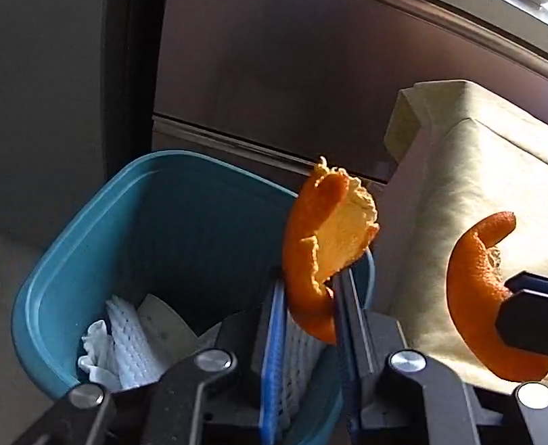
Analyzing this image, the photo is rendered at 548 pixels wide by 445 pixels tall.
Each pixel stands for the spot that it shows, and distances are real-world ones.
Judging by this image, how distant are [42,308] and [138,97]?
0.515 m

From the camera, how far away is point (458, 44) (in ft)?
1.578

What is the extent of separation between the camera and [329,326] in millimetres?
112

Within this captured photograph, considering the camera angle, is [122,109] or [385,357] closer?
[385,357]

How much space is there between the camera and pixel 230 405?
75 millimetres

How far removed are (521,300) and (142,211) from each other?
0.865ft

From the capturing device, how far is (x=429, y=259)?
0.765 feet

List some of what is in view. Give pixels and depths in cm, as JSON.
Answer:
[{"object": "yellow tablecloth", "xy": [540, 181], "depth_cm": 30.4}, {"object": "blue trash bin", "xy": [60, 269], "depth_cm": 22.8}]

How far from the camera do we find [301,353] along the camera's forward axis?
0.866 feet

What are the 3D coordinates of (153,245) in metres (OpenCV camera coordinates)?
(-0.101, 0.021, 0.339)

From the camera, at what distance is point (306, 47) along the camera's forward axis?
530mm

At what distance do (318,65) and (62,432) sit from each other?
0.559 m

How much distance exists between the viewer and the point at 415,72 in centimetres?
52.7

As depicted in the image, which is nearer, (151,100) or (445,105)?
(445,105)

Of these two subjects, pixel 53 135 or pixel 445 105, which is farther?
pixel 53 135

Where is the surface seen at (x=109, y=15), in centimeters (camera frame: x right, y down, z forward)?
(-21.6, -25.6, 45.4)

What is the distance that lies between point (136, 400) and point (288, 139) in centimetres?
60.6

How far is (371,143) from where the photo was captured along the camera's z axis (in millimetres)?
633
